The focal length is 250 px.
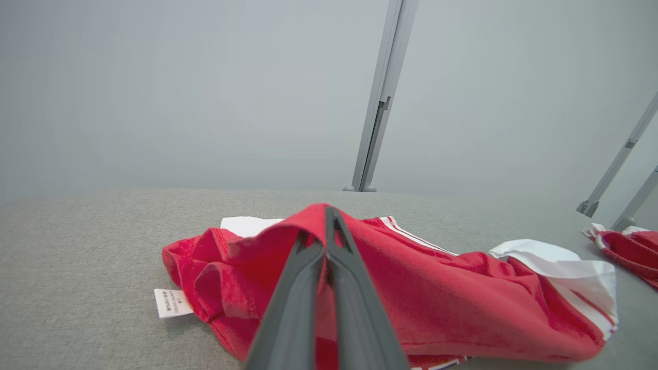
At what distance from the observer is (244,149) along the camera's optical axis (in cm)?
62.8

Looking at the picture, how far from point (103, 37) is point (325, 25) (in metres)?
0.45

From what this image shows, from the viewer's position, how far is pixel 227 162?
63.2 cm

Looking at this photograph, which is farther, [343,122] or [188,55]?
[343,122]

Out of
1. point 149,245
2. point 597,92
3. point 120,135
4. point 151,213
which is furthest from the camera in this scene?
point 597,92

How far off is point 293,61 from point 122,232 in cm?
47.9

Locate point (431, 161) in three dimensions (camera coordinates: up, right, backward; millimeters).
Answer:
(110, 315, -777)

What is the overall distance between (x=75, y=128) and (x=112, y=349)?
1.936 ft

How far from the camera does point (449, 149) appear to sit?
2.517ft

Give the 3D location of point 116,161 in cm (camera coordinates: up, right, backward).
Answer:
(8.4, -49.6, -56.5)

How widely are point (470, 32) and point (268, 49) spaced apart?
506 millimetres

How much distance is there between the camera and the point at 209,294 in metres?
0.19

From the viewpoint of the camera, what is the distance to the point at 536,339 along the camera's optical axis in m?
0.17

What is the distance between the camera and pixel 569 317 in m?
0.20

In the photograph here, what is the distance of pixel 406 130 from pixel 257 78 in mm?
421

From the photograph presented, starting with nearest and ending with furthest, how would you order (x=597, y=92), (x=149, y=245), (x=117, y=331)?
(x=117, y=331) < (x=149, y=245) < (x=597, y=92)

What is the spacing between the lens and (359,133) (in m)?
0.69

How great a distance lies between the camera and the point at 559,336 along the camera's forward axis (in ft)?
0.59

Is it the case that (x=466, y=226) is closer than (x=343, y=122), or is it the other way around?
(x=466, y=226)

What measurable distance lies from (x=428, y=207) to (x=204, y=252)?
0.35 m

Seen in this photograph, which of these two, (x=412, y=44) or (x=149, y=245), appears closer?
(x=149, y=245)

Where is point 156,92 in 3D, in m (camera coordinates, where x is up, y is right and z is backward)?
(0.226, -0.373, -0.525)

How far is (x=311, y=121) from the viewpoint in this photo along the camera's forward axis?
637 mm
